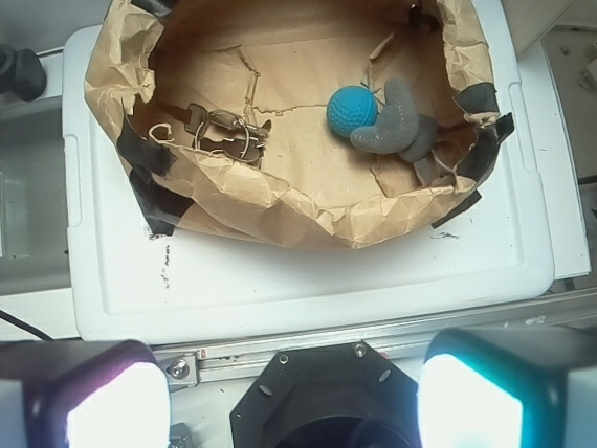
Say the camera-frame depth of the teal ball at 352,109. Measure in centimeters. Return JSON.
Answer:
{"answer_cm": 27.6}
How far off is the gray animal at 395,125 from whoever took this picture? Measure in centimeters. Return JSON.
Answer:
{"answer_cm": 26.3}
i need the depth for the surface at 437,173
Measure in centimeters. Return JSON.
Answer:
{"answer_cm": 28.0}
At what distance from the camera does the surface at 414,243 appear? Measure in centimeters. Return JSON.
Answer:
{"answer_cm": 29.4}
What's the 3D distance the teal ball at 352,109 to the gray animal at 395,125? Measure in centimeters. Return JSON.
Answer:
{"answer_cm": 3.6}
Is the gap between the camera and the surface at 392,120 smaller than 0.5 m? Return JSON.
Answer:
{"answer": true}
